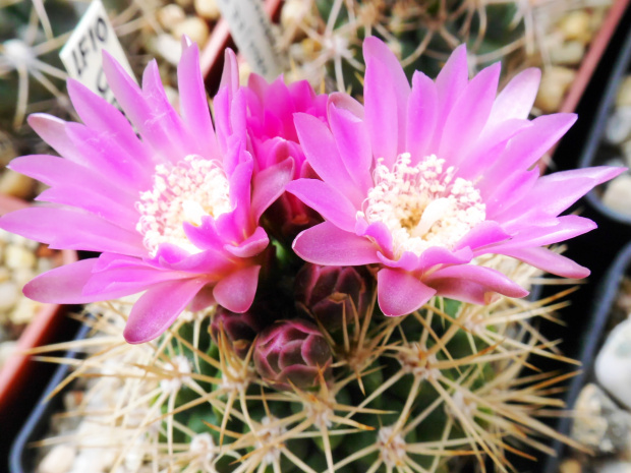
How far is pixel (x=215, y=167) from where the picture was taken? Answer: 0.144 metres
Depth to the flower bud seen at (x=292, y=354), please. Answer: 0.133 metres
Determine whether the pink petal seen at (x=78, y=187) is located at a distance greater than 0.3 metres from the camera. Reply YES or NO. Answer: NO
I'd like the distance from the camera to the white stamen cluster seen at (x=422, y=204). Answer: 0.152 metres
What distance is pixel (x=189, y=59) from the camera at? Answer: 0.133 metres
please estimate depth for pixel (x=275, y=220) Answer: 0.141 metres
